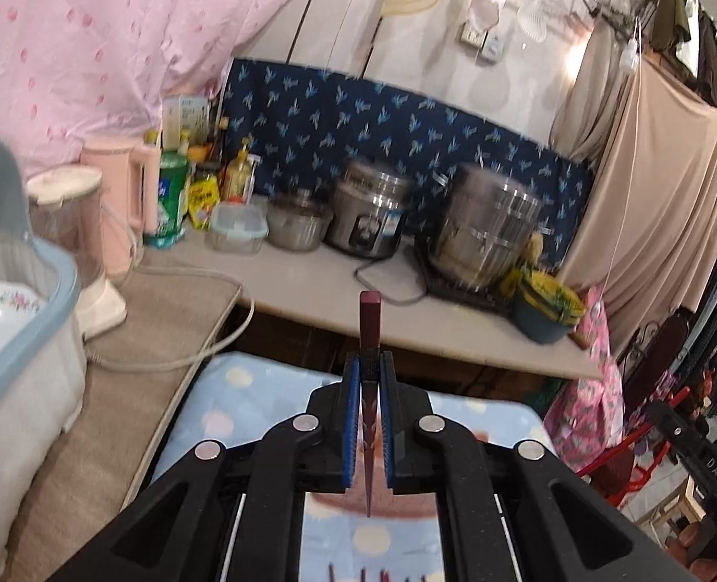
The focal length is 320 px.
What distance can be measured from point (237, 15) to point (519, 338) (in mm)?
1261

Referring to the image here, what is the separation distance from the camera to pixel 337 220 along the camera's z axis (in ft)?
2.912

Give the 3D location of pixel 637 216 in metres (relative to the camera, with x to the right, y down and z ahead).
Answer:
(1.119, -0.285, 0.894)

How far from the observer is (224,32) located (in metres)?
0.650

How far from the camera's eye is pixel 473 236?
78.2 cm

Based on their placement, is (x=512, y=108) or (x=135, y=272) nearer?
(x=135, y=272)

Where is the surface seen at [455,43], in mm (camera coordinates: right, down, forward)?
(355, -918, 889)

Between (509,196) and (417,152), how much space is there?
42.0cm

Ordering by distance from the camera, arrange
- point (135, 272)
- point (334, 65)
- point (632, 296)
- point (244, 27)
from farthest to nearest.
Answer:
point (632, 296) > point (334, 65) > point (244, 27) > point (135, 272)

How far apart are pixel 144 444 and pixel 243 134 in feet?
3.462

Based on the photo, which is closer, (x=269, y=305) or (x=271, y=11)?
(x=269, y=305)

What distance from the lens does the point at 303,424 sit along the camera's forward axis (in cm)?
7.6

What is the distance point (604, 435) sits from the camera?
81.2 centimetres

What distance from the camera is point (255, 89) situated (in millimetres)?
915

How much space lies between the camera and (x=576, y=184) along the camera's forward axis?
99.7 centimetres

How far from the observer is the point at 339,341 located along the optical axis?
2.693 ft

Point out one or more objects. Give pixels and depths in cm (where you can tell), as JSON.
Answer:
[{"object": "dark maroon chopstick", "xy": [369, 320], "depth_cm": 11.0}, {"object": "blue-rimmed dish bin", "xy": [29, 335]}, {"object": "dotted blue cloth", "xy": [243, 393], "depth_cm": 47.3}, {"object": "blender", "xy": [76, 242]}]

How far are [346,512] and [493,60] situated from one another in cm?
138.6
